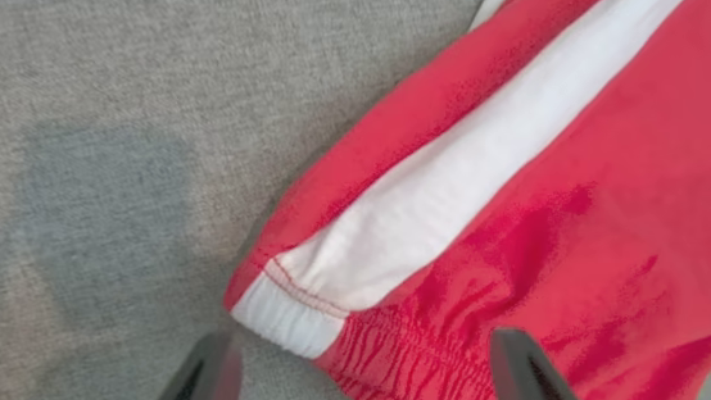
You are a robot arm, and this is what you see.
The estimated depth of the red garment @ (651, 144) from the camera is 20.0 cm.
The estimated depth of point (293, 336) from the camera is 14.5 cm.
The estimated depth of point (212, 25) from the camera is 17.3 cm.
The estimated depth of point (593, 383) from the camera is 18.0 cm.
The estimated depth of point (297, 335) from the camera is 14.5 cm.
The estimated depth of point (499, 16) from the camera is 18.4 cm.
